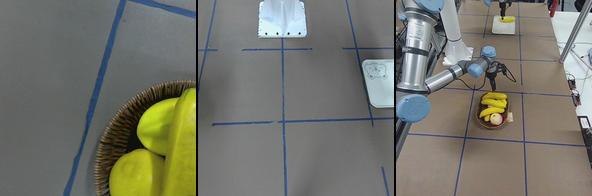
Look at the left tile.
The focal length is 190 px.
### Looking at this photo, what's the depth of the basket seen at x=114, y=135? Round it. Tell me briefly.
Its depth is about 0.25 m.

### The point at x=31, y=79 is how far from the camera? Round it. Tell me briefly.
Around 0.29 m.

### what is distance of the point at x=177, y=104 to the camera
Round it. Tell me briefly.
The depth is 0.19 m.

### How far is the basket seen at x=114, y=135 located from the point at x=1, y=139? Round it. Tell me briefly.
Looks like 0.17 m.

